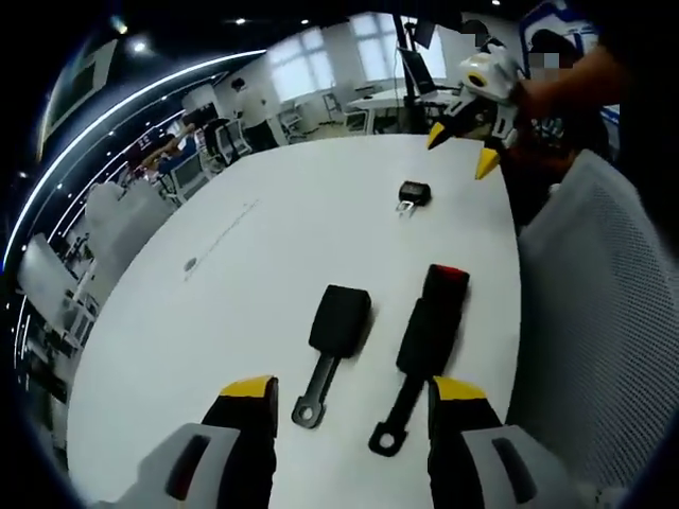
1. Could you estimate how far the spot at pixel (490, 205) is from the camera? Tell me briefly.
Close to 33.1 centimeters.
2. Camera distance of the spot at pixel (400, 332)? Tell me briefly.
Approximately 22.9 centimeters.
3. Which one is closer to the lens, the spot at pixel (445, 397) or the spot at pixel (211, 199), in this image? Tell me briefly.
That would be the spot at pixel (445, 397).
